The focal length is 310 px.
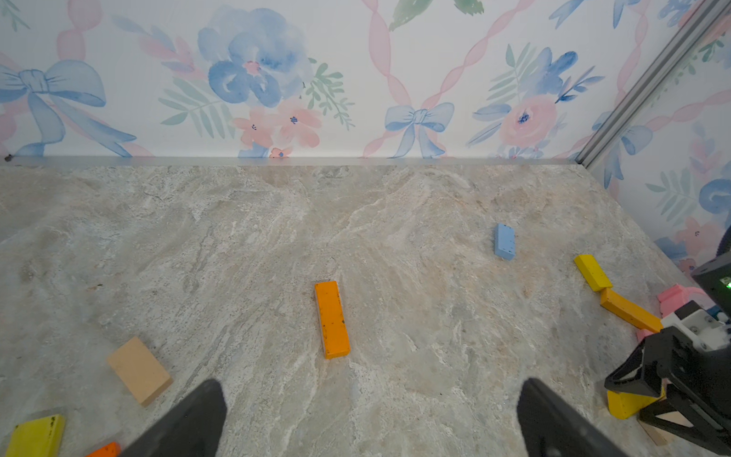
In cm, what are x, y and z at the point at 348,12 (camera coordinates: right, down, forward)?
(-2.3, -28.8, 42.8)

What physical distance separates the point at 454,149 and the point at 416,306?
37.4 cm

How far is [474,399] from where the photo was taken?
367 millimetres

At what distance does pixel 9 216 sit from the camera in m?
0.391

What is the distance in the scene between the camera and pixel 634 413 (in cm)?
39.4

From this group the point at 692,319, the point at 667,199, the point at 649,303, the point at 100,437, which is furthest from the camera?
the point at 667,199

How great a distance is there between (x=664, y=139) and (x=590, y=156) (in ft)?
0.458

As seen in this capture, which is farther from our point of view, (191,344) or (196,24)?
(196,24)

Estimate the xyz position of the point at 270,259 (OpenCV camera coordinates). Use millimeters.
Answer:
(-127, 38, 424)

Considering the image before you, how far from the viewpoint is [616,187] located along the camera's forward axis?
0.726m

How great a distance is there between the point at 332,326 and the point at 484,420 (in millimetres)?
198

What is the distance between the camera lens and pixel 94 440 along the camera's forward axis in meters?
0.287

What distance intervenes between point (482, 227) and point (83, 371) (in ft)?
1.800

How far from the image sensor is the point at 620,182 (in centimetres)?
71.9

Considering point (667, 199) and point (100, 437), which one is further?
point (667, 199)

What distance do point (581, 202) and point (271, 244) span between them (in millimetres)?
632

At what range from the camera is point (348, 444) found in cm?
31.7

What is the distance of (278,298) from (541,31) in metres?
0.588

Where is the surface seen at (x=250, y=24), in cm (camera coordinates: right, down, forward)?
(-15.6, -26.0, 41.2)

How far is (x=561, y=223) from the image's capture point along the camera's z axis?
1.939 ft

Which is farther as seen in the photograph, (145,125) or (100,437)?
(145,125)

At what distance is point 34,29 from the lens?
0.367 m

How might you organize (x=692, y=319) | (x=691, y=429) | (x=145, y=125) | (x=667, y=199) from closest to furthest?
(x=691, y=429)
(x=692, y=319)
(x=145, y=125)
(x=667, y=199)
